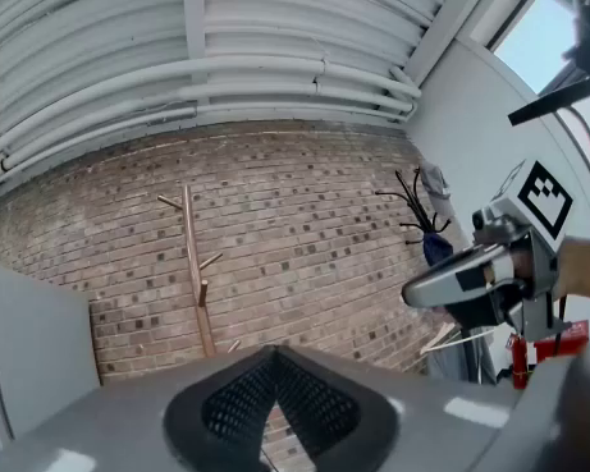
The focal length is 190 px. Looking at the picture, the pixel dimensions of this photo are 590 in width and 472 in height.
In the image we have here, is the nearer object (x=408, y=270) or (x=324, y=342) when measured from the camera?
(x=324, y=342)

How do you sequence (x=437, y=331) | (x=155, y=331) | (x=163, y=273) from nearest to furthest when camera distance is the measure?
(x=155, y=331), (x=163, y=273), (x=437, y=331)

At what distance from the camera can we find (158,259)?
2.549 feet

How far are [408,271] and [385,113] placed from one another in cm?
139.4

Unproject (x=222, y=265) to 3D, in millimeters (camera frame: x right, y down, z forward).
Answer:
(-338, 134, 845)

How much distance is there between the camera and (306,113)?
1.441m

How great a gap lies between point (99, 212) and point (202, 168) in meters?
0.656

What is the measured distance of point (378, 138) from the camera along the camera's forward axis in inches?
63.50

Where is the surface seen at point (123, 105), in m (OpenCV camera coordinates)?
(-0.970, -0.799, 0.771)

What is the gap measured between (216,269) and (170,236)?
11.56 inches

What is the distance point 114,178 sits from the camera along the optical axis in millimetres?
870

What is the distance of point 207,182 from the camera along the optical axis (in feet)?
3.285

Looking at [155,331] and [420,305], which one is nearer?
[420,305]

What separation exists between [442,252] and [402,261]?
311 mm

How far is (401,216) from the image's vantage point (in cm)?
127.0

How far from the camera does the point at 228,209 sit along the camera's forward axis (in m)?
0.966

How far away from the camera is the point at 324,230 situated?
105.7 centimetres
